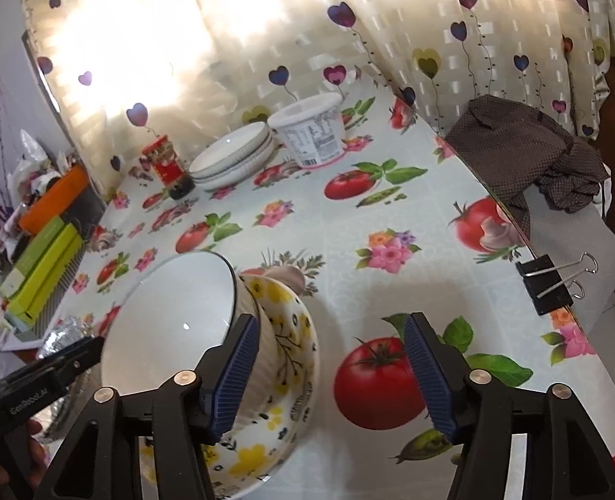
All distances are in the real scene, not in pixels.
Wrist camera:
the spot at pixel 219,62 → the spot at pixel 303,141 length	359 mm
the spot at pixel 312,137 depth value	396 mm
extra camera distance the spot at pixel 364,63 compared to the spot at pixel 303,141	153 mm
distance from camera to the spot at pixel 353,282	250 mm
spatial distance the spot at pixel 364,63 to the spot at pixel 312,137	326 mm
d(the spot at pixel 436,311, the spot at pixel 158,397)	188 mm
